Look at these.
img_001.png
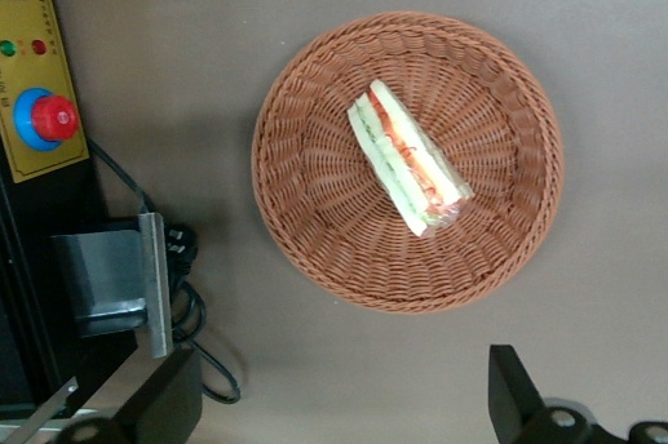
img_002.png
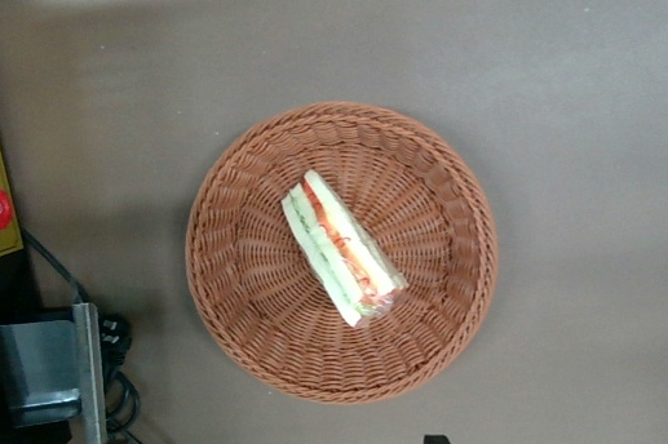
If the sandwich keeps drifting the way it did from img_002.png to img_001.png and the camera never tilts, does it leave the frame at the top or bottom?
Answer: Top
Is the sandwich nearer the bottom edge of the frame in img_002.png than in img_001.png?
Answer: Yes
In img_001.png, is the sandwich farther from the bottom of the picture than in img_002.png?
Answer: Yes
